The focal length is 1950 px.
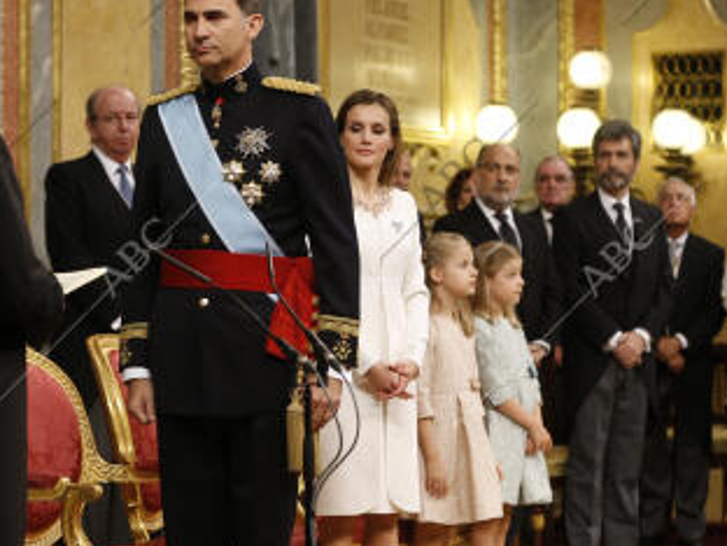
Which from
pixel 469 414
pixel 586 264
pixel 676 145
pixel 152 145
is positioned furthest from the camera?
pixel 676 145

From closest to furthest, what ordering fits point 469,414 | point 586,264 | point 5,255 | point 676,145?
point 5,255 → point 469,414 → point 586,264 → point 676,145

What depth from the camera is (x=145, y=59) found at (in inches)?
284

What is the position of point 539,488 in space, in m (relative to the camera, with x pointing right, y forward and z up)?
(0.58, 6.44, -0.71)

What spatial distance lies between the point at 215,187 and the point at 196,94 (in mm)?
234

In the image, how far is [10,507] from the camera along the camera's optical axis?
3074mm

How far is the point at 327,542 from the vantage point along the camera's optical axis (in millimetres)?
4972

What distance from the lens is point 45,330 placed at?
3.04 m

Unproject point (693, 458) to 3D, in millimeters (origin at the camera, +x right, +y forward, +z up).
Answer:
(1370, 8107, -770)

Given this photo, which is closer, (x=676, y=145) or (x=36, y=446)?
(x=36, y=446)

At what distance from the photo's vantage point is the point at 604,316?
7.37 metres

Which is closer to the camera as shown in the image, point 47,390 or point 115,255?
point 47,390

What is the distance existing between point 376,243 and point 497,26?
7539 mm

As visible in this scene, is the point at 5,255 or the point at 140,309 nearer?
the point at 5,255

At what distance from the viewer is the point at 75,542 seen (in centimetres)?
466

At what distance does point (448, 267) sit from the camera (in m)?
5.64

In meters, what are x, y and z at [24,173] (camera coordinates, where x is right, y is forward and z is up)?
(-1.15, 6.59, 0.34)

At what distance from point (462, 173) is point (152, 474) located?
9.58 ft

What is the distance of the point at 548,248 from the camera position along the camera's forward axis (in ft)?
24.3

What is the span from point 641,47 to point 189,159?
348 inches

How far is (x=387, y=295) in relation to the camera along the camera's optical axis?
4967mm

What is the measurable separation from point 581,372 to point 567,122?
187 inches

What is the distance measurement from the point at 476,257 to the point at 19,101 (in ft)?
5.35
